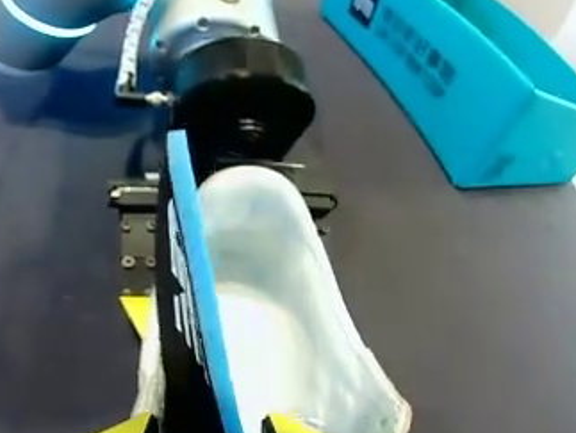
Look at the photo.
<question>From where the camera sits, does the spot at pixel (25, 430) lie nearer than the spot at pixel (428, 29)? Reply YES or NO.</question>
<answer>YES</answer>
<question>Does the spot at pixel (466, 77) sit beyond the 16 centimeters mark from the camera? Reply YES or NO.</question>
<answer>YES</answer>
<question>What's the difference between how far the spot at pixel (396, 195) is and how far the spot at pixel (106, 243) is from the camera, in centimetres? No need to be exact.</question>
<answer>10</answer>
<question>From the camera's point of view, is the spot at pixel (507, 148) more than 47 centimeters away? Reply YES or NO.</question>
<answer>NO</answer>
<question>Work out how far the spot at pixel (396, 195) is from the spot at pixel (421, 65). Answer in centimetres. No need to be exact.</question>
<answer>16</answer>
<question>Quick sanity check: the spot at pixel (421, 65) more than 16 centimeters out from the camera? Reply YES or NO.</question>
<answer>YES</answer>
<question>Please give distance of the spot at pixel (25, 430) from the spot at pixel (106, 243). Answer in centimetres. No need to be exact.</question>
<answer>14</answer>
